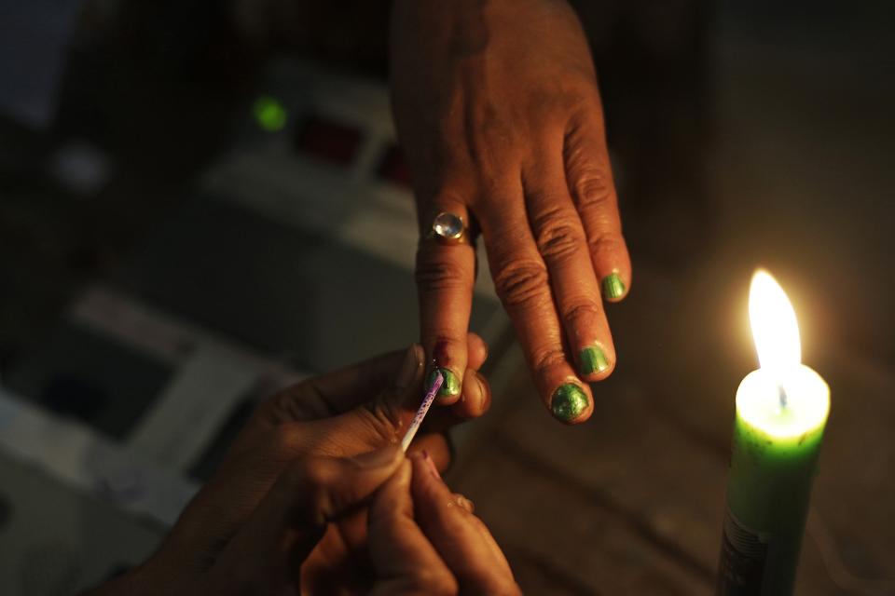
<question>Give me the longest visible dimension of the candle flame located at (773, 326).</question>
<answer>Roughly 3 centimeters.</answer>
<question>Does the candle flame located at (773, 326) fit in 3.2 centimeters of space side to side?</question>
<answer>Yes</answer>
